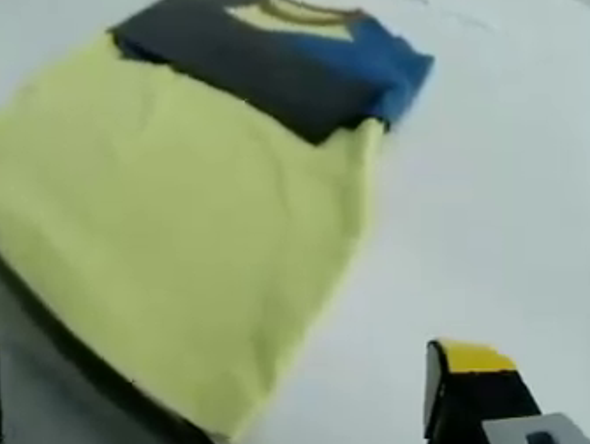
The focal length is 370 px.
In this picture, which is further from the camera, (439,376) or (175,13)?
(175,13)

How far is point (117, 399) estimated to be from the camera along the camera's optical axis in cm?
16.6

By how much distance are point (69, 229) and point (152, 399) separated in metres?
0.13

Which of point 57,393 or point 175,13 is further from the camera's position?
point 175,13

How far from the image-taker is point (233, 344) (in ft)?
0.62

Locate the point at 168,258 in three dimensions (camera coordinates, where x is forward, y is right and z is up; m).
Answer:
(0.214, -0.075, -0.023)

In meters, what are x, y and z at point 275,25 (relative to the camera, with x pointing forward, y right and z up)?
(0.382, -0.014, 0.220)

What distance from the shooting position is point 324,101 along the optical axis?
0.984 ft

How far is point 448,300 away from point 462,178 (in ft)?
0.34

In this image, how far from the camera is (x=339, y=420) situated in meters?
0.17

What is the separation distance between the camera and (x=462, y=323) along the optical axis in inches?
8.06

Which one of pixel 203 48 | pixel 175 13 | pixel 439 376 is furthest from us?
pixel 175 13

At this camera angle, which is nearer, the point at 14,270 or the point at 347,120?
the point at 14,270

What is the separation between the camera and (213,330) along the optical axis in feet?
0.63

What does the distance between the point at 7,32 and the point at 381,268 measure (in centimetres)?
60.8

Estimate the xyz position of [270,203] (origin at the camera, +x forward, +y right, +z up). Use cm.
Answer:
(24.3, -1.6, 1.2)

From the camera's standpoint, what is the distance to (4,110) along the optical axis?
0.934 feet

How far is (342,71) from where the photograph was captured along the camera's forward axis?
326 mm

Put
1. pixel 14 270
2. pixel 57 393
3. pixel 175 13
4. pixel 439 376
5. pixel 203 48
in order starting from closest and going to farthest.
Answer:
1. pixel 439 376
2. pixel 57 393
3. pixel 14 270
4. pixel 203 48
5. pixel 175 13

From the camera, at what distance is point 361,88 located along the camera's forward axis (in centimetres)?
30.9

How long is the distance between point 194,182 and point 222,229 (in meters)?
0.04

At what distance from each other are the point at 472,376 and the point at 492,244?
0.584 feet

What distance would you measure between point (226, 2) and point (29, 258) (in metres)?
0.39
